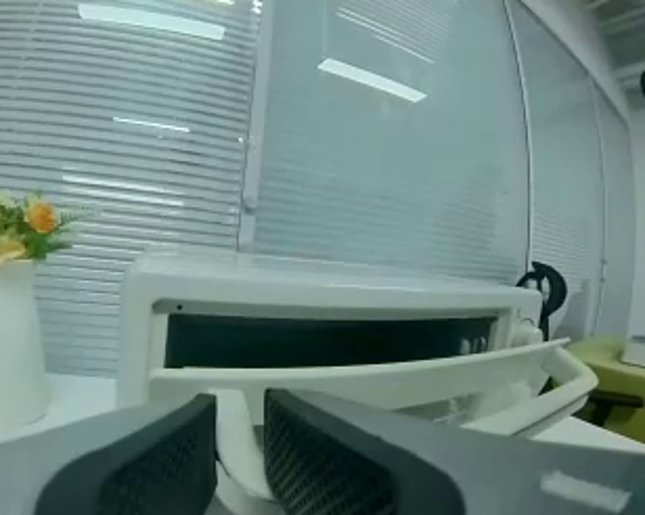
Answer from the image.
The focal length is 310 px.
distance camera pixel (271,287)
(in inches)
7.4
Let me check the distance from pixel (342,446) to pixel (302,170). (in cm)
65.0
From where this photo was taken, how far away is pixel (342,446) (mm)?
74
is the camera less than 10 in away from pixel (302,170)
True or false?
false
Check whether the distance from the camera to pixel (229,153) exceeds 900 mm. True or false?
false
